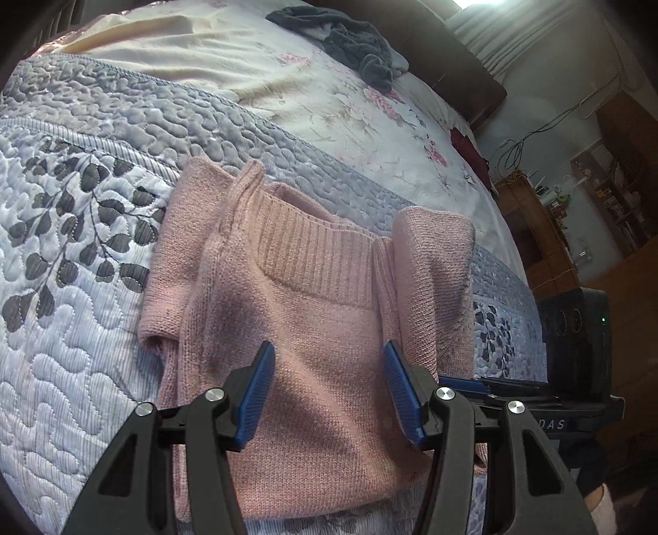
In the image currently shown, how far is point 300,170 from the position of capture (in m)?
0.292

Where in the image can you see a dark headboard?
[460,61]

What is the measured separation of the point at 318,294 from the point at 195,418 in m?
0.152

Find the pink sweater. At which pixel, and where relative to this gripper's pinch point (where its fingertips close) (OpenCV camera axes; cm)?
(312, 329), offset (-1.2, 0.3, 6.0)

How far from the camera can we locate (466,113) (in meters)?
1.233

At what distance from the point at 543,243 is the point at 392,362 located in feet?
6.840

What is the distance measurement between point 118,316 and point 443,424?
0.175 meters

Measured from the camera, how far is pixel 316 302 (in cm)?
20.2

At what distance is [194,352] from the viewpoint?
0.121 metres

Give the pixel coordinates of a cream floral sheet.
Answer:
(230, 54)

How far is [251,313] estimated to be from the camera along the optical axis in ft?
0.446

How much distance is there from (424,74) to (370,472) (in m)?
1.741

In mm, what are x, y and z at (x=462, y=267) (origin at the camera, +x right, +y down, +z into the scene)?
(126, -12, 216)

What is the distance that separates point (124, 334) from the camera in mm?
112

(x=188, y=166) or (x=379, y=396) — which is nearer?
(x=188, y=166)

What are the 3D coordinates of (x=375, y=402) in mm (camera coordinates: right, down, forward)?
(41, 106, 199)

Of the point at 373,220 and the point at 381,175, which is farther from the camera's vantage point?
the point at 381,175

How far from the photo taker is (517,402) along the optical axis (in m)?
0.062

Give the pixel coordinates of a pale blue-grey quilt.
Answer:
(74, 370)

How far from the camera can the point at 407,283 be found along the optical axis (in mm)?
200

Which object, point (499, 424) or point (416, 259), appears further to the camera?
point (416, 259)
